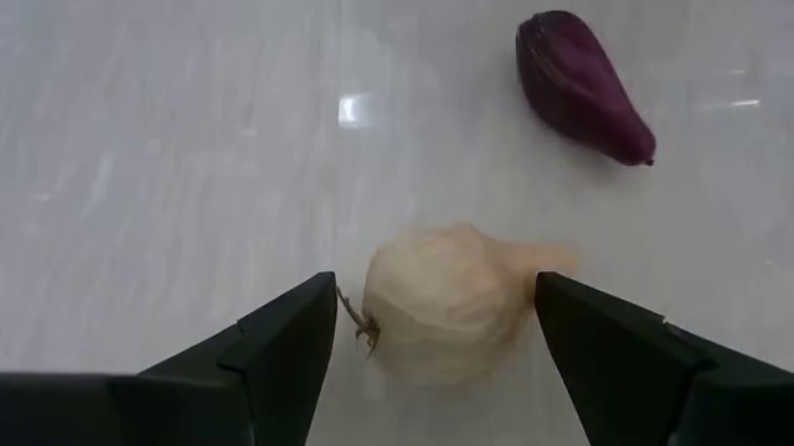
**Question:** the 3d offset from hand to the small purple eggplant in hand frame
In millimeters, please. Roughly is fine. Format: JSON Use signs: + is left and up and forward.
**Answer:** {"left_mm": -45, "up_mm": 55, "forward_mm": 33}

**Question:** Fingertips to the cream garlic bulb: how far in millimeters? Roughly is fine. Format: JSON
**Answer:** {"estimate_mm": 12}

